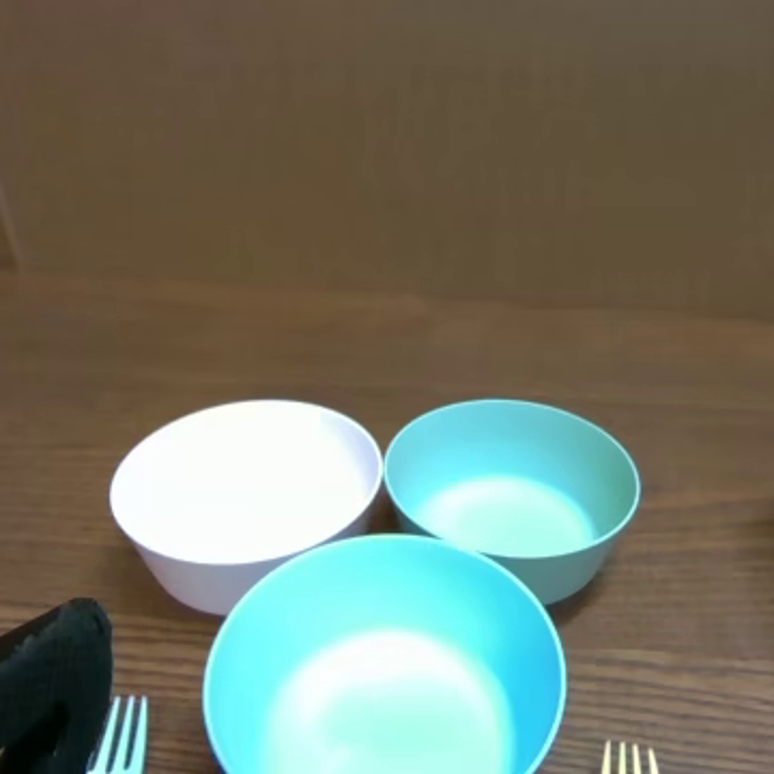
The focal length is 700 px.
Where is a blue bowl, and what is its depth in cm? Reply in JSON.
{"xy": [383, 669], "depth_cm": 27.8}
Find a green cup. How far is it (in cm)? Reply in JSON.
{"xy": [512, 480], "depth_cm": 38.6}
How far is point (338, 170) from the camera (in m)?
0.573
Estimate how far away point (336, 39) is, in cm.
52.2
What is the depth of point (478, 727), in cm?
25.9
